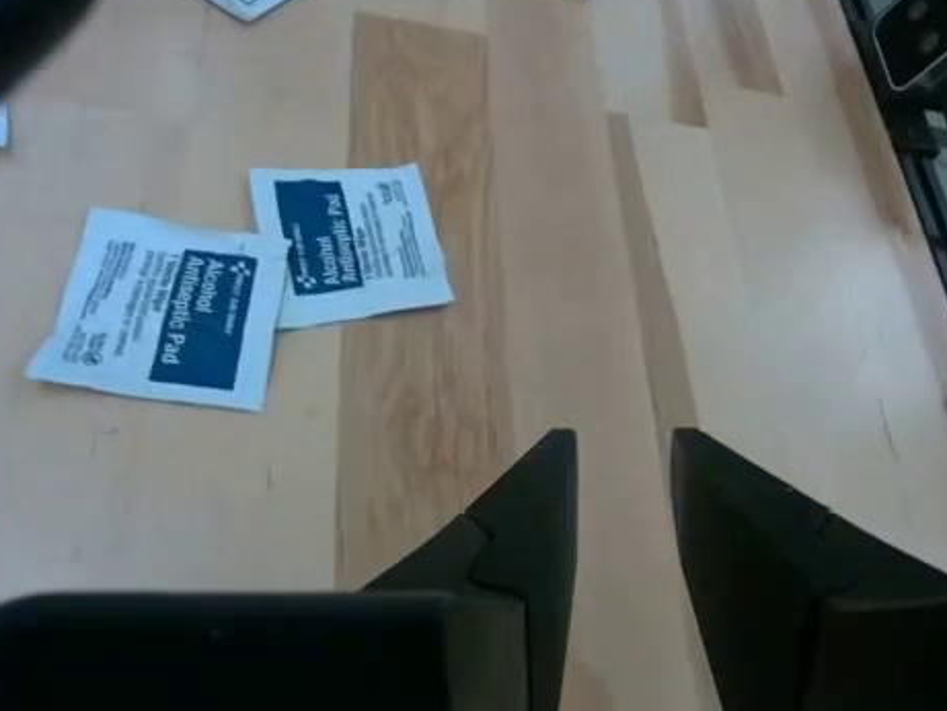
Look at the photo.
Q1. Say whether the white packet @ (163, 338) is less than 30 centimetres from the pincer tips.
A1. Yes.

